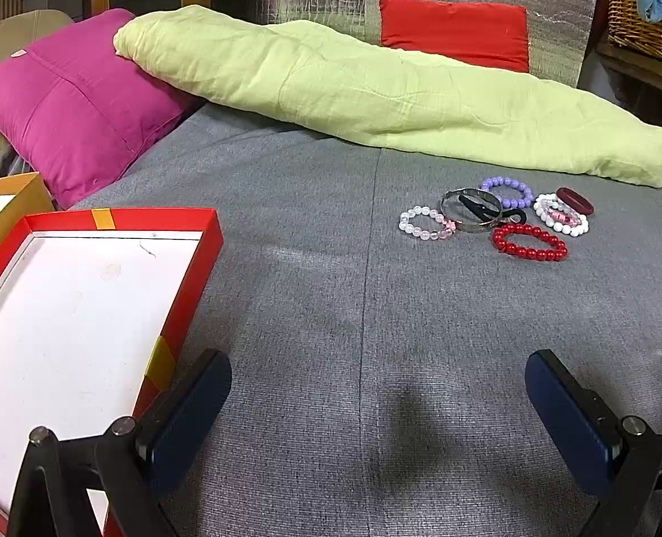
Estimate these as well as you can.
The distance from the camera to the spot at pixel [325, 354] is 0.201 m.
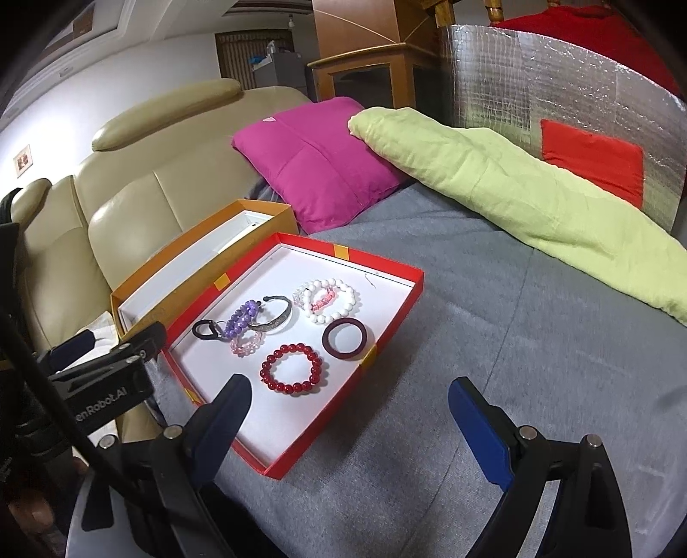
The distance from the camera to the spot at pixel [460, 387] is 0.101 m.
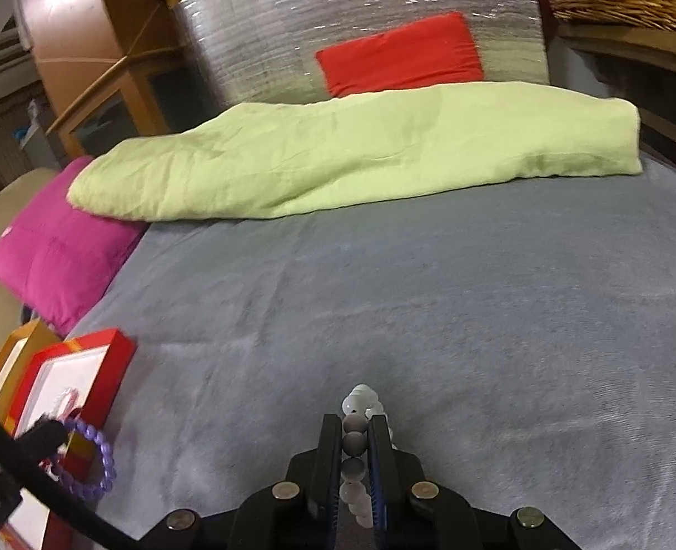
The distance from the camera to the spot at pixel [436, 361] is 0.205 m.
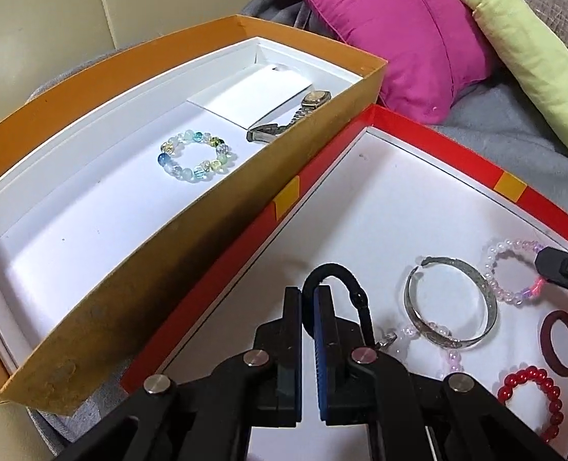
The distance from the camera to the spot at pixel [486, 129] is 0.318 m.
